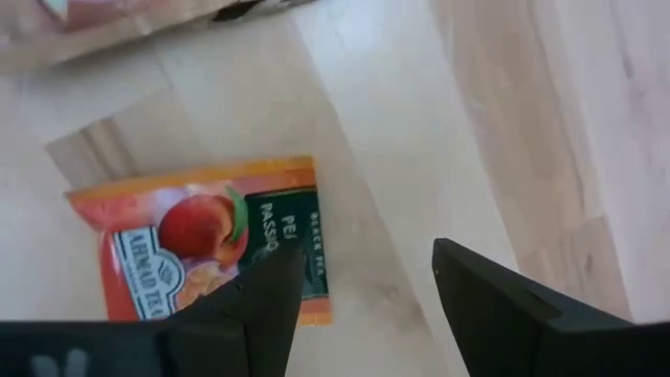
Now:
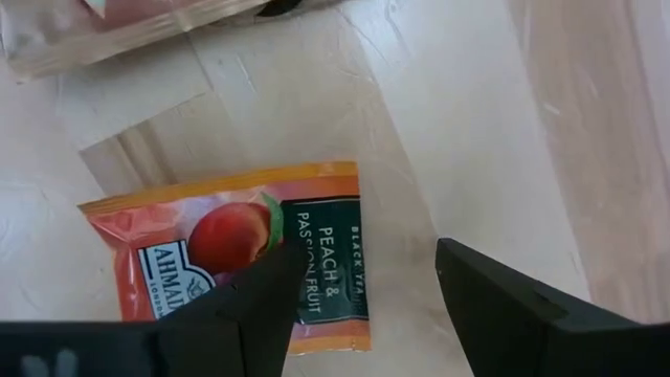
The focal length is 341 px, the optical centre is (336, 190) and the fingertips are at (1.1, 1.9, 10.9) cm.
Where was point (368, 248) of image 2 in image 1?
[326, 232]
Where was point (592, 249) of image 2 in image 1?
[517, 228]
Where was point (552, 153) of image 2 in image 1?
[480, 146]
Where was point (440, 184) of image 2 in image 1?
[383, 177]
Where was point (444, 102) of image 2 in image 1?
[383, 104]
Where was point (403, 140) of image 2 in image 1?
[350, 138]
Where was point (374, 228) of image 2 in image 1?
[329, 214]
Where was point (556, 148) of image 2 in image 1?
[483, 141]
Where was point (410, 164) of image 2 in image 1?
[356, 160]
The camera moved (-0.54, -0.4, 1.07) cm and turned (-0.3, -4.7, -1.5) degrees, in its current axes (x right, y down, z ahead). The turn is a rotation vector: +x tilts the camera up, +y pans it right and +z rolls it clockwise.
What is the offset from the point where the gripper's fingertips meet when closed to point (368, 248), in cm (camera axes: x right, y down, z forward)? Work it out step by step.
Same point in image 1: (326, 232)
Lens distortion: small
Without the rotation = (326, 232) rotated by (0.3, 4.7, 1.5) degrees = (353, 230)
Disparity in y = 230 - 248 = -18 px
Pixels from centre = 230 - 190 = 40 px
Depth = (focal length × move down - pixels from centre × move ahead) / disparity = (341 × (-0.4) - 40 × 1.07) / (-18) = (-136.4 - 42.8) / (-18) = -179.2 / (-18) = 10.0 cm
Right of the camera = (x - centre x) × depth / focal length = (368 - 336) × 10.0 / 341 = 0.9 cm
Down from the camera = (y - centre y) × depth / focal length = (248 - 190) × 10.0 / 341 = 1.7 cm
Offset = (right, down, depth) - fingertips = (0.9, 1.7, 10.0) - (1.1, 1.9, 10.9) = (-0.2, -0.2, -0.9) cm
Between the fingers? yes
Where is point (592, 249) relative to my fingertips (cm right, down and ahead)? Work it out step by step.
Same point in image 1: (517, 228)
Lens distortion: small
Without the rotation = (517, 228) rotated by (0.3, 4.7, 1.5) degrees = (553, 233)
Disparity in x = 553 - 592 = -39 px
Pixels from centre = 553 - 336 = 217 px
Depth = (focal length × move right - pixels from centre × move ahead) / disparity = (341 × (-0.54) - 217 × 1.07) / (-39) = (-184.14 - 232.19) / (-39) = -416.33 / (-39) = 10.7 cm
Right of the camera = (x - centre x) × depth / focal length = (592 - 336) × 10.7 / 341 = 8.0 cm
Down from the camera = (y - centre y) × depth / focal length = (249 - 190) × 10.7 / 341 = 1.9 cm
Offset = (right, down, depth) - fingertips = (8.0, 1.9, 10.7) - (1.1, 1.9, 10.9) = (6.9, 0.0, -0.2) cm
Between the fingers? no
